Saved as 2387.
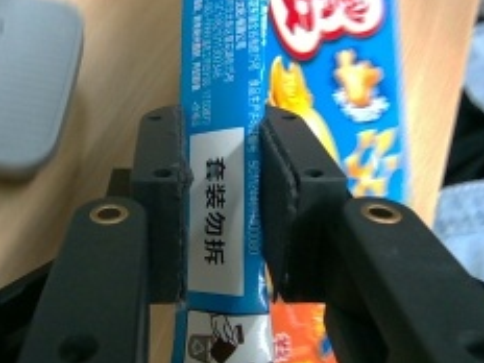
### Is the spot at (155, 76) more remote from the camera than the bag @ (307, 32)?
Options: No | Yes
Yes

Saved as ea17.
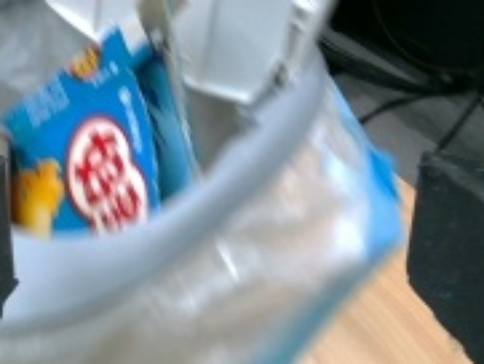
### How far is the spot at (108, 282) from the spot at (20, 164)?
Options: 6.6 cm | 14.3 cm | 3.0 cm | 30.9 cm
14.3 cm

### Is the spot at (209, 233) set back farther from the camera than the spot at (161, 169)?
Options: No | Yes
No

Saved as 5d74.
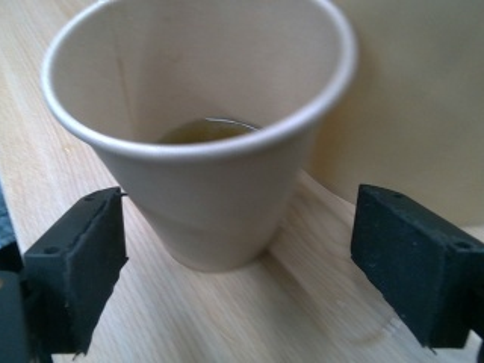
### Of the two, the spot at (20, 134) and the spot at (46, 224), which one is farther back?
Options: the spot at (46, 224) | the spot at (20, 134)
the spot at (20, 134)

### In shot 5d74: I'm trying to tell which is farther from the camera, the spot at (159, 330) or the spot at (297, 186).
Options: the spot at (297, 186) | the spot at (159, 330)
the spot at (297, 186)

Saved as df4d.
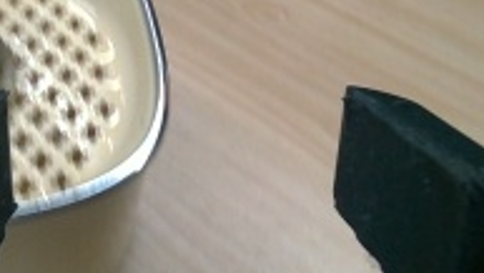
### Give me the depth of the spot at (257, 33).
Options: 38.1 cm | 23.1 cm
38.1 cm

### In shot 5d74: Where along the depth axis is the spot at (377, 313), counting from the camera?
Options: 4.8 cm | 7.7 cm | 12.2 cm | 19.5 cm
12.2 cm

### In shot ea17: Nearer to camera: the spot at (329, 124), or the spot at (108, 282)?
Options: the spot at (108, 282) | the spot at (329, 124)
the spot at (108, 282)

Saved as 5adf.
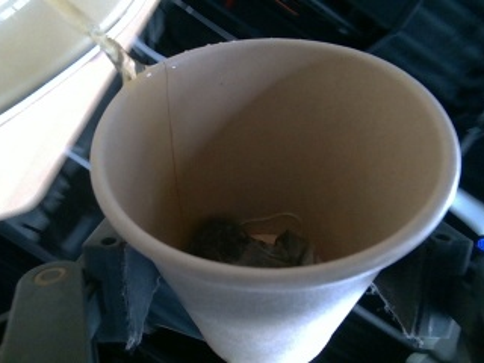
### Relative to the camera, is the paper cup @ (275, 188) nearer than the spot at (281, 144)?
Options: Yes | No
No

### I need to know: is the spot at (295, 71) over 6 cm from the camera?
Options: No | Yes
Yes

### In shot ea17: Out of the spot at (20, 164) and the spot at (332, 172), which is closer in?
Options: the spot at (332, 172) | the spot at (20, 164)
the spot at (332, 172)

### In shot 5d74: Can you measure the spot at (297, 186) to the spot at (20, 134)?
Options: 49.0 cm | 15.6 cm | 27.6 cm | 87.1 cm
15.6 cm

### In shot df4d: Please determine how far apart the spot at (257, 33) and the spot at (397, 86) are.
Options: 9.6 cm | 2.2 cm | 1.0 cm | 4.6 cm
9.6 cm

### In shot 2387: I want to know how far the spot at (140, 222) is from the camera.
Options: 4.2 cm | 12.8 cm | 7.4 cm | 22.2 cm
7.4 cm

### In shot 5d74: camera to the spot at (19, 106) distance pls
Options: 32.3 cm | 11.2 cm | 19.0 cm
19.0 cm

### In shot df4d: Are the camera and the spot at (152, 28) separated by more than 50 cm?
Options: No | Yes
No

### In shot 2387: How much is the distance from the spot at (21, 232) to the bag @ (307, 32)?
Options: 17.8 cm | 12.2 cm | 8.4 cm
12.2 cm

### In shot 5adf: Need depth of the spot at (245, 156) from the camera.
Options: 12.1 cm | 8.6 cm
12.1 cm

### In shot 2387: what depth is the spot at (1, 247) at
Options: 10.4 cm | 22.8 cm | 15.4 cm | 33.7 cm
15.4 cm

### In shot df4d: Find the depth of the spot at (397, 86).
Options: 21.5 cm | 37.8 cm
37.8 cm

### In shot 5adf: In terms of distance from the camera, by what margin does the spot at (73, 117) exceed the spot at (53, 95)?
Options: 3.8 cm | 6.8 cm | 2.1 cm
6.8 cm

